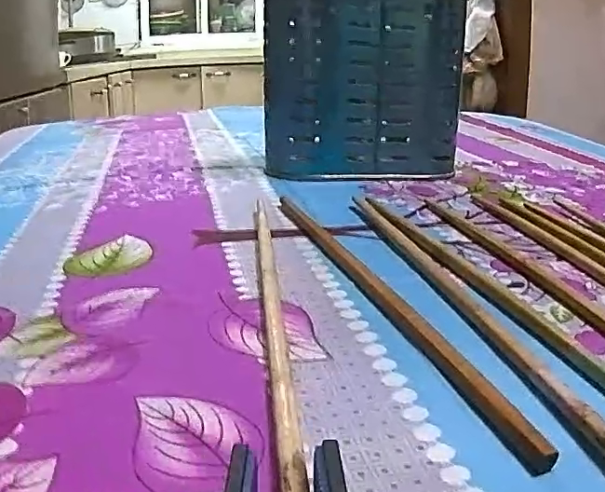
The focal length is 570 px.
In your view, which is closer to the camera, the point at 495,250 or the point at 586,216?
the point at 495,250

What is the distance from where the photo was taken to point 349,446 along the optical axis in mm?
142

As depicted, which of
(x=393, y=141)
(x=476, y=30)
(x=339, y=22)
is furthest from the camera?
(x=476, y=30)

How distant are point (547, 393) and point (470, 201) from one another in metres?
0.222

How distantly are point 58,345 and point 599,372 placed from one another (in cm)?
18.5

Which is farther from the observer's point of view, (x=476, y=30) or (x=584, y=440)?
(x=476, y=30)

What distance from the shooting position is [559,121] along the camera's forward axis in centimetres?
165.4

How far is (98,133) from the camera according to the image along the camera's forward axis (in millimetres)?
619

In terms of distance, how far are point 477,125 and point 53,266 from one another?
2.054ft

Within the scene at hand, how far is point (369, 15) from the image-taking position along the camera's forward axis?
1.198 feet

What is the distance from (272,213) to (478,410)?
0.196 meters

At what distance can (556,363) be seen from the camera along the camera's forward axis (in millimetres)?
180

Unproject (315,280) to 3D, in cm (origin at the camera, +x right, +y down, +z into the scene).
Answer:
(0.6, 1.4, 24.3)

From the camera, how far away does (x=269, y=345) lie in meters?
0.184

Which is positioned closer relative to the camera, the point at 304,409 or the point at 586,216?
the point at 304,409

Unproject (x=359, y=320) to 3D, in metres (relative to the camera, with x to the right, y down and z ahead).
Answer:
(0.021, 0.027, 0.208)

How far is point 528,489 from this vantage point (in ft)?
0.410

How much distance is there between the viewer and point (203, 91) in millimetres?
3124

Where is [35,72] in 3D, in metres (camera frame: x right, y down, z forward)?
(-0.569, -0.390, 1.112)

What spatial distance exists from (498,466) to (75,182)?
367mm

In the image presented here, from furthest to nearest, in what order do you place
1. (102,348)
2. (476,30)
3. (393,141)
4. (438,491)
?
(476,30) → (393,141) → (102,348) → (438,491)

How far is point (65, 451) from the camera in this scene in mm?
135

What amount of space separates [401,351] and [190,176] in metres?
0.265
